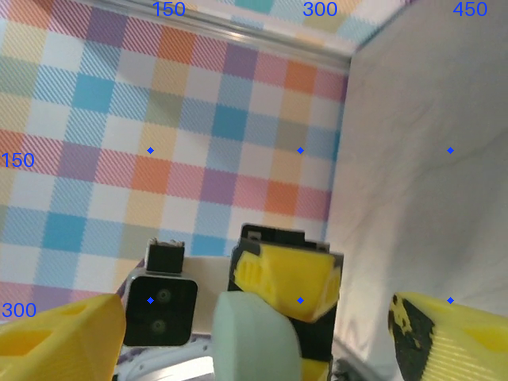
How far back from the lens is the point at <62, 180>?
75.8 centimeters
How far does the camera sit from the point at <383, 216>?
59.2 centimeters
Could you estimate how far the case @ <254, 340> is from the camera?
10.3 centimeters
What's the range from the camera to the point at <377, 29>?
75.1 centimeters
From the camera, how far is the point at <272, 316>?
11.2 centimeters
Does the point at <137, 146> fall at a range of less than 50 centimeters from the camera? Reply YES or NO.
NO
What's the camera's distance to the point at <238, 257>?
17.6 centimeters
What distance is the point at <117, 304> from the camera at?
9.0 centimeters
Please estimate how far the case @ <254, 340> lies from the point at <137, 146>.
76.7 centimeters
